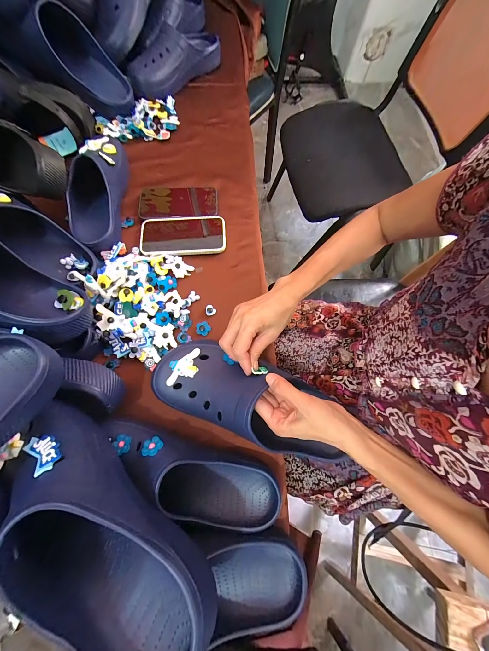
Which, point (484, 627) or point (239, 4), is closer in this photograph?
point (484, 627)

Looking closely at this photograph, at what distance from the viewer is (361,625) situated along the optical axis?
0.79 metres

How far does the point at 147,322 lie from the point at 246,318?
0.672ft

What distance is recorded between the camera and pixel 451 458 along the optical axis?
8.46 inches

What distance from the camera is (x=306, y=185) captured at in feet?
2.88

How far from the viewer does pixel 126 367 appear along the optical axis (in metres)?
0.40

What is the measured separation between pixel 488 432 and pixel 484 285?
12.0 cm

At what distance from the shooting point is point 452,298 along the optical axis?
0.22 metres

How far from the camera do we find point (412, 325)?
0.876ft

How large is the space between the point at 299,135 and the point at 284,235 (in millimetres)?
422

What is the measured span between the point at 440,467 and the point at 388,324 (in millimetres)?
162

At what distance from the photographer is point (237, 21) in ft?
2.51

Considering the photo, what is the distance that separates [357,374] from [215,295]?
286mm

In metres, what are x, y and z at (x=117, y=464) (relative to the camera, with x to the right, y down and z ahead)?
(-0.154, 0.169, 0.283)

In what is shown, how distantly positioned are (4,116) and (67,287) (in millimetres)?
495

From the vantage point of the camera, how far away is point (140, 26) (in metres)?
0.60

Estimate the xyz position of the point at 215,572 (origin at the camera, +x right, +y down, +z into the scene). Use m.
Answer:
(-0.037, 0.317, 0.299)

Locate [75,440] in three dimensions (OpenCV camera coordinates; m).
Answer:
(-0.197, 0.134, 0.272)

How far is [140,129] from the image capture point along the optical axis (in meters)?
0.57

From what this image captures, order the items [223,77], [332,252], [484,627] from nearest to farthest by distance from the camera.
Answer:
[332,252] → [484,627] → [223,77]

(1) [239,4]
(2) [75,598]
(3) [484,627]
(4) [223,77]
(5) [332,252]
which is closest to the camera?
(2) [75,598]

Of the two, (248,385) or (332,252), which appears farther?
(332,252)

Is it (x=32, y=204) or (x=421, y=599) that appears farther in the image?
(x=421, y=599)
